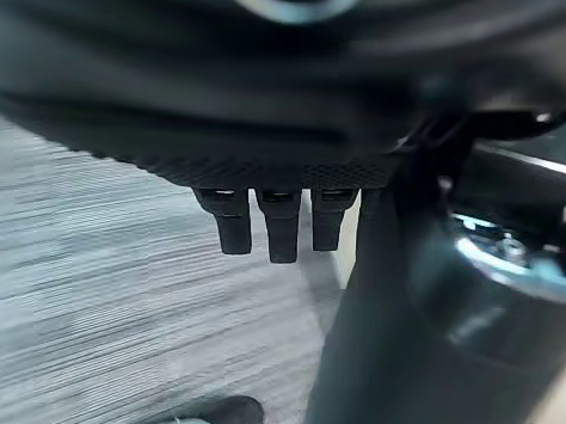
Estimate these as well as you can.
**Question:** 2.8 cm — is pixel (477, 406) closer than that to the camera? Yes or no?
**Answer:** no

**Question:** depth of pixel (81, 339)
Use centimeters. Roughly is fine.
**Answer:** 55 cm

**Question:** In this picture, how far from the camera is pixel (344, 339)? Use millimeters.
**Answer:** 78 mm

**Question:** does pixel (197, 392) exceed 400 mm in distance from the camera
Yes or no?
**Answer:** yes

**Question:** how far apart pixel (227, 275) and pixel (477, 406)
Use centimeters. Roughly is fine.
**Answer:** 58 cm

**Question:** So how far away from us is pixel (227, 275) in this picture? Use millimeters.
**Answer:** 617 mm

